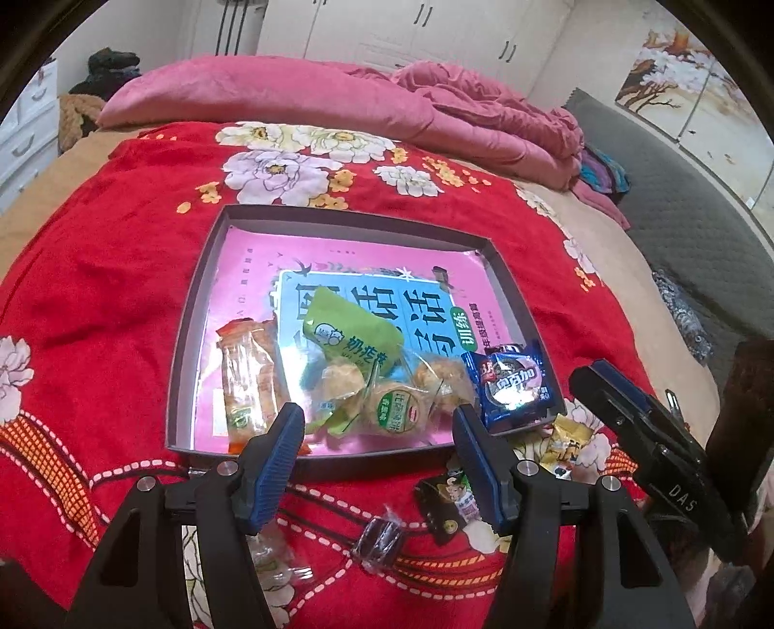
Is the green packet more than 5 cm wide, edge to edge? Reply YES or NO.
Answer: NO
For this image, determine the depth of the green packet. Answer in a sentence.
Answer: From the look of it, the green packet is 18.8 cm from the camera.
